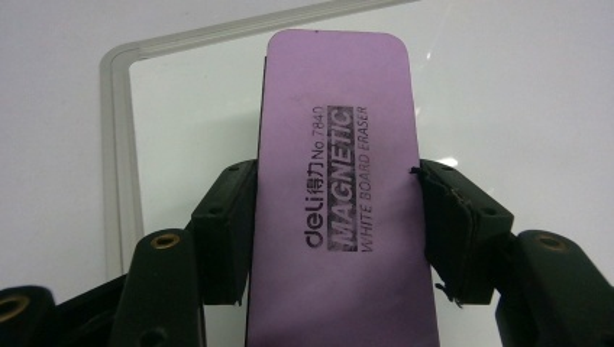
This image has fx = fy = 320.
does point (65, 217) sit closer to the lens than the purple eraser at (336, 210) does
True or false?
False.
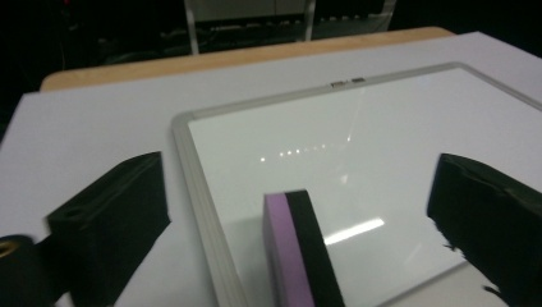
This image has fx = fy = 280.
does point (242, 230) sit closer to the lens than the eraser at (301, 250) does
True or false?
False.
